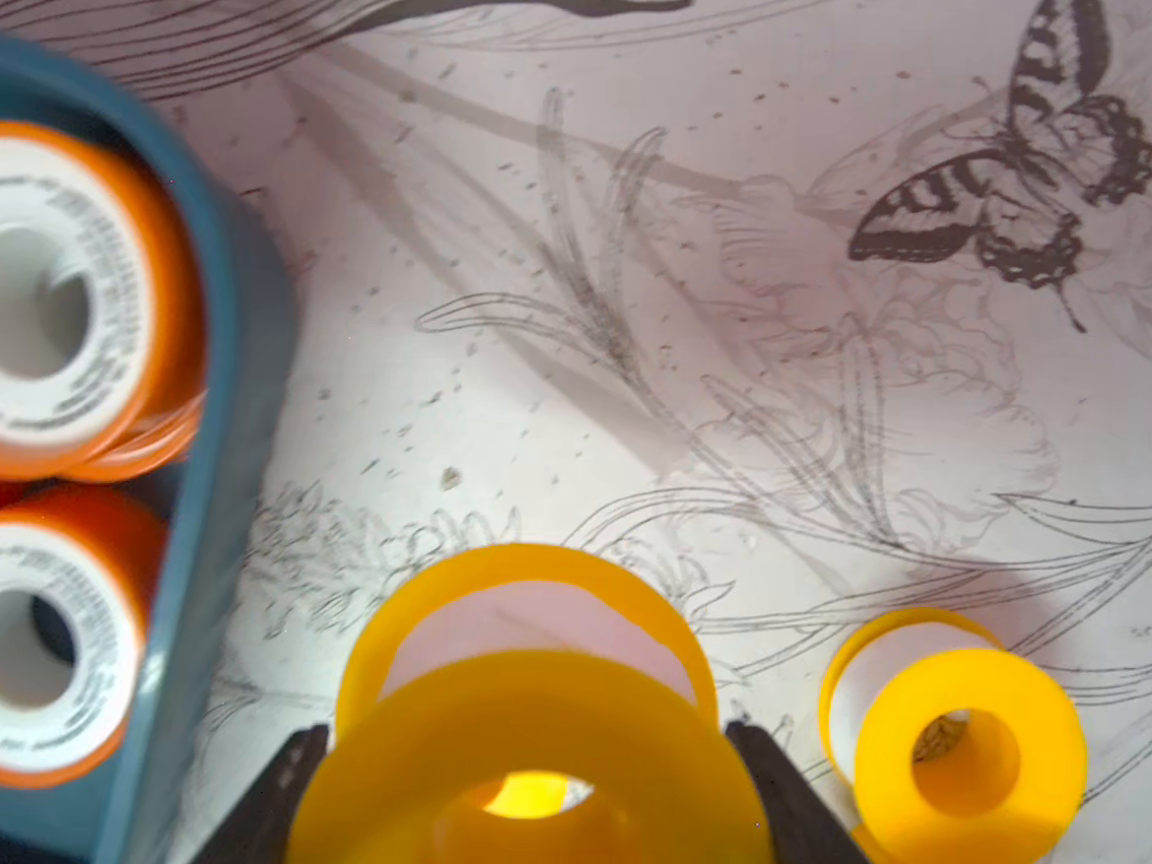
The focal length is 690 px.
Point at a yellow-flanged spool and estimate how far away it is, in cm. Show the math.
Location: (526, 673)
Edges: (317, 773), (746, 773)
Apparent span = 746 - 317 = 429 px
Physical span ~ 4.5 cm
Depth = focal length * physical span / apparent span = 690 * 4.5 / 429 = 7.2 cm
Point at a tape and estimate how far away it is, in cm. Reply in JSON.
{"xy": [25, 271], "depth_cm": 16.0}
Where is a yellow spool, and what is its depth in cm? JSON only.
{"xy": [972, 808], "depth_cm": 17.7}
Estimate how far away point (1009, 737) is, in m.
0.175
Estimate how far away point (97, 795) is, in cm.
20.7
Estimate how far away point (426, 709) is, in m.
0.069
